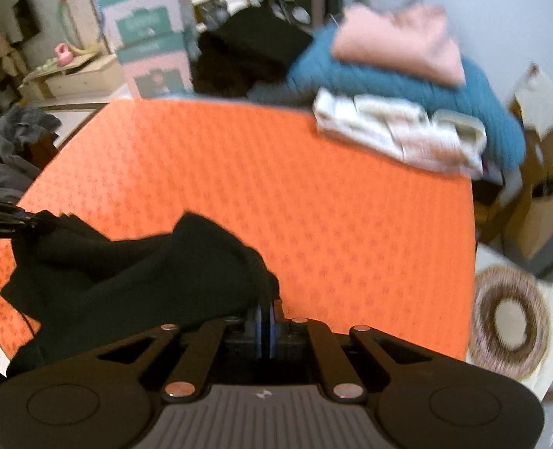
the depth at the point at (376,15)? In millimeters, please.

369 mm

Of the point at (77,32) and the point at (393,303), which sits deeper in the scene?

the point at (77,32)

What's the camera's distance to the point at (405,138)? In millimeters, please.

378 mm

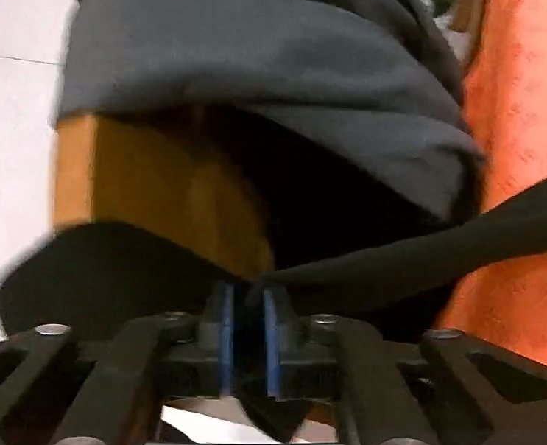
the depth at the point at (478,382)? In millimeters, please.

78 mm

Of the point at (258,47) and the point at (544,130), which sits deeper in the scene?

the point at (544,130)

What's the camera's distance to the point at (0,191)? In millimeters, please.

1291 mm

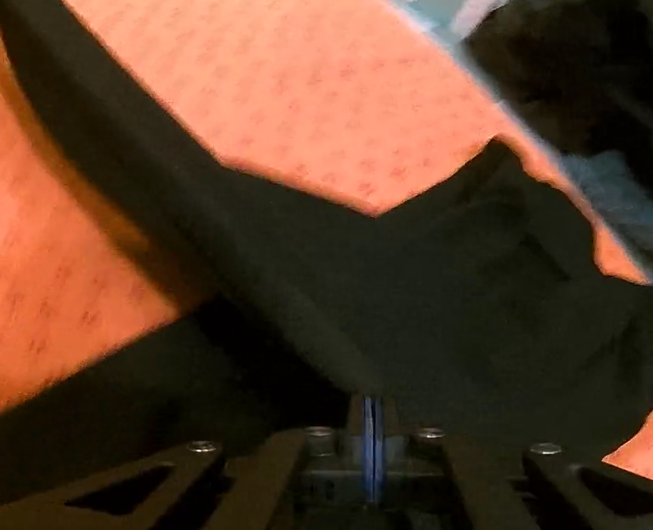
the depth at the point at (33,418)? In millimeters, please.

188 mm

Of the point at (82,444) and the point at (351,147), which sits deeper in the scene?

the point at (351,147)

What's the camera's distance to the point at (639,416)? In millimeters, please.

276 mm

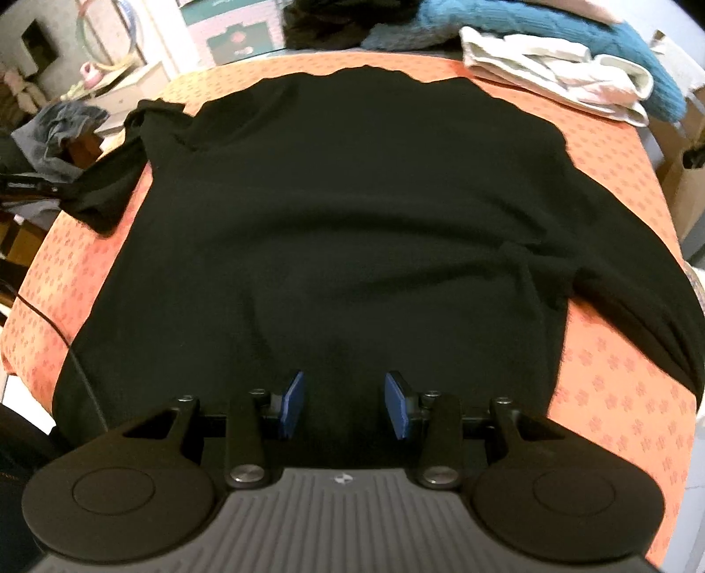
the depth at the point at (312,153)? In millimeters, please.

276 mm

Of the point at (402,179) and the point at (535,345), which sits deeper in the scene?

the point at (402,179)

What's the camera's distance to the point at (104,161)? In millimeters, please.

302 mm

